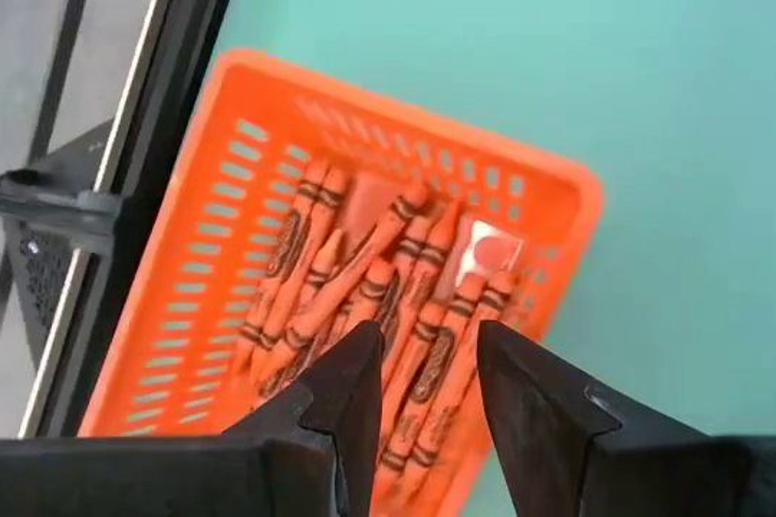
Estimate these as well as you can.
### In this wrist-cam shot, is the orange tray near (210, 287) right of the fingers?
No.

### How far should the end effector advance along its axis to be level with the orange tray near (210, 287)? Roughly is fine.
Approximately 5cm.

